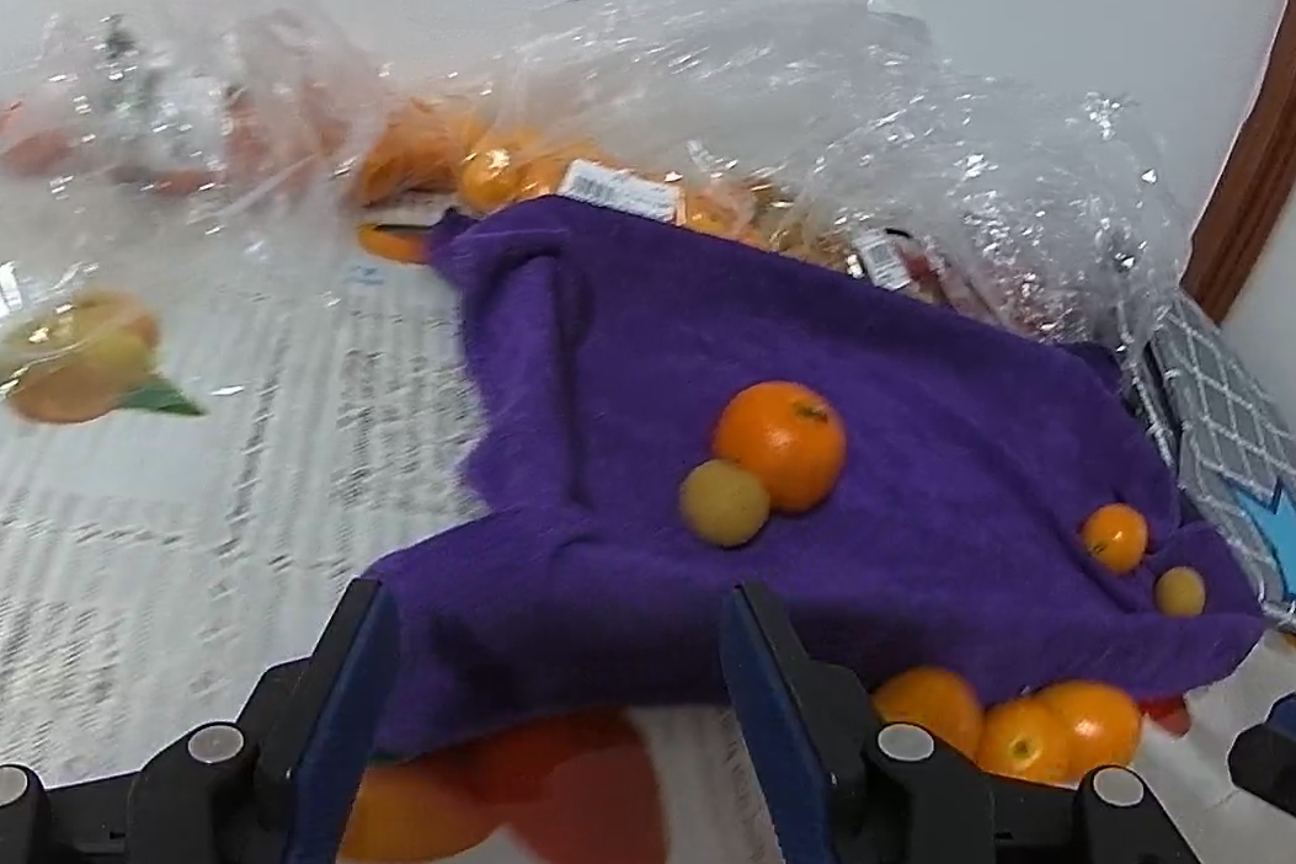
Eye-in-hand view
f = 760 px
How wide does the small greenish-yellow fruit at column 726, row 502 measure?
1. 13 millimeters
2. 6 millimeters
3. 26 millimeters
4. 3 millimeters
3
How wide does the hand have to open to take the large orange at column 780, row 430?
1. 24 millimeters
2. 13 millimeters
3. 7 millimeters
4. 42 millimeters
4
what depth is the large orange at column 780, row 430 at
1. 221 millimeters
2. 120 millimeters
1
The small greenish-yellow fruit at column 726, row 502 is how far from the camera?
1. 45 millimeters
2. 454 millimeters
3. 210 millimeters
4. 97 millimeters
3
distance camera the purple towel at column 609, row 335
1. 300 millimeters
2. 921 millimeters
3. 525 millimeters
1
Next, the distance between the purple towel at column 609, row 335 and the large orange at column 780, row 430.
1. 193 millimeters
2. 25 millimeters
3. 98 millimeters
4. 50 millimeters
3
